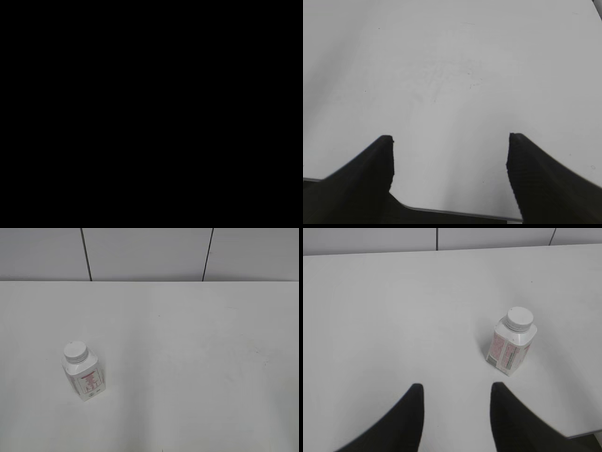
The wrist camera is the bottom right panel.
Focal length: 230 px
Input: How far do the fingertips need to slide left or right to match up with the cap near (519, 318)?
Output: Right by 3.5 inches
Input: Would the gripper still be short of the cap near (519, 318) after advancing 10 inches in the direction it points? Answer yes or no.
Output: No
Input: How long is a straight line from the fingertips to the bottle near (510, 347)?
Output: 9.3 inches
